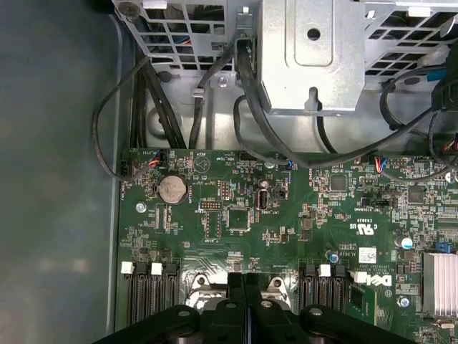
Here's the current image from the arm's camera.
A vertical line starts at the photo's centre and slides sideways. To cross the green motherboard at [344, 234] before reaching a side edge, which way should it slide, left or right? Right
If the camera swivels sideways, in which direction, right or left, is the green motherboard at [344, 234] lost before it is ever centred? Left
